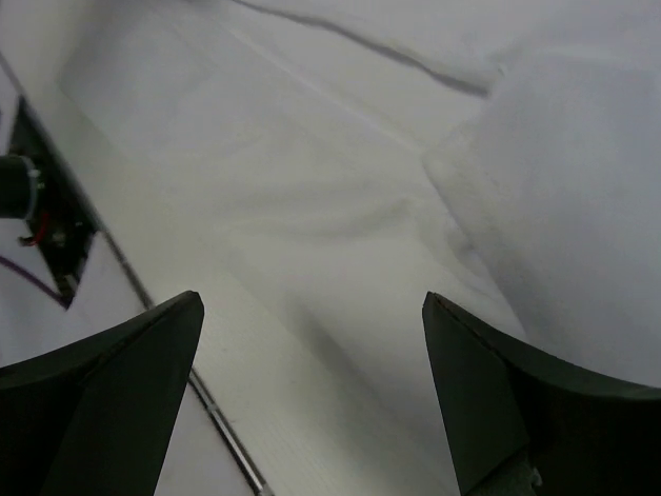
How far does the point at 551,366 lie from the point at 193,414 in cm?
26.5

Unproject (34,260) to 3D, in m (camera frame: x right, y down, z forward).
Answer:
(-0.329, 0.014, 0.451)

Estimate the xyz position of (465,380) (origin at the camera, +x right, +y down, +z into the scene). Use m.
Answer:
(0.034, 0.034, 0.104)

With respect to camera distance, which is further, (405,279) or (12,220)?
(12,220)

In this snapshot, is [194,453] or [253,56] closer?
[253,56]

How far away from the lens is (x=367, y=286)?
0.199m

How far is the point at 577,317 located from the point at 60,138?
45.6 centimetres

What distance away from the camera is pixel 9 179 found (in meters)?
0.383

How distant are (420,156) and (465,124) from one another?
0.074 feet

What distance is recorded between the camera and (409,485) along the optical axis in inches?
7.44

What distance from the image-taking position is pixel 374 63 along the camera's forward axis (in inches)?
7.59

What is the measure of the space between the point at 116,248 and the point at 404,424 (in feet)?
0.907

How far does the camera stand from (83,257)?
378 millimetres

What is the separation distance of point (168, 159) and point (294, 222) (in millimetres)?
126

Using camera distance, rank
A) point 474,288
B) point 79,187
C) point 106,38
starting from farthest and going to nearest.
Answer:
point 79,187, point 106,38, point 474,288

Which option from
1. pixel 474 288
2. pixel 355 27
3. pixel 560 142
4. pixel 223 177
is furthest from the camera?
pixel 223 177

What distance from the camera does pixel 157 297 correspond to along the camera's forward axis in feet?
1.014

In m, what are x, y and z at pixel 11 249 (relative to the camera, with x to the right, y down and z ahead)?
(-0.387, 0.001, 0.493)

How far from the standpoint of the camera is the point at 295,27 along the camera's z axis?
0.220 metres

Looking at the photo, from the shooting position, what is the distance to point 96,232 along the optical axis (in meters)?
0.364

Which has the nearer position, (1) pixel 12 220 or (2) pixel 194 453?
(2) pixel 194 453

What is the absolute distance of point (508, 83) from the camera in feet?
0.520

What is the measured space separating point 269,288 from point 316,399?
0.220 feet
